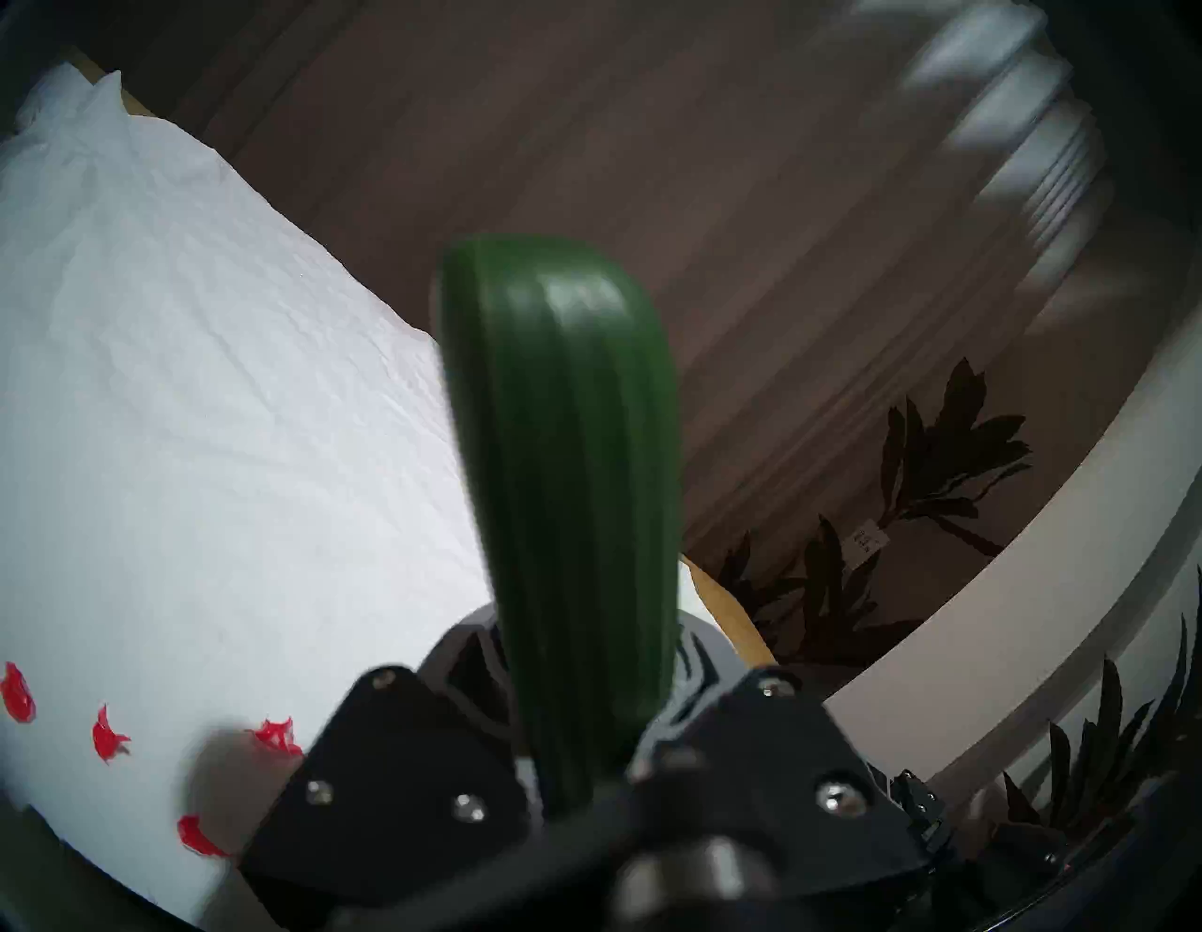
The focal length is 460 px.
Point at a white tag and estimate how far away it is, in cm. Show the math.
Position in the image: (866, 539)
Opposite edges: (843, 558), (880, 529)
Size in the image = √((880 − 843)² + (558 − 529)²) = 47 px
Real size ≈ 12.2 cm
Depth = focal length × real size / size in the image = 460 × 12.2 / 47 = 119.4 cm
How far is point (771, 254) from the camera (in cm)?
102.0
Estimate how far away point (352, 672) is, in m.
0.131
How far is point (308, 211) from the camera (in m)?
0.784
